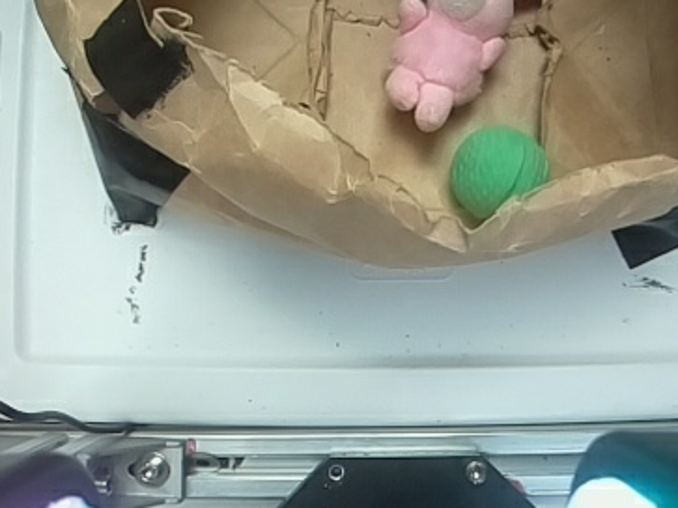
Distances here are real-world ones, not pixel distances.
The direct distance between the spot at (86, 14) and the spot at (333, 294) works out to 6.1 inches.
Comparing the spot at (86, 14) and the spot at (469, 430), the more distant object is the spot at (469, 430).
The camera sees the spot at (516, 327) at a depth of 11.2 inches.
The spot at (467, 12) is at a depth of 10.3 inches.
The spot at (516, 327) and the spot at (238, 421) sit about 5.3 inches from each other.
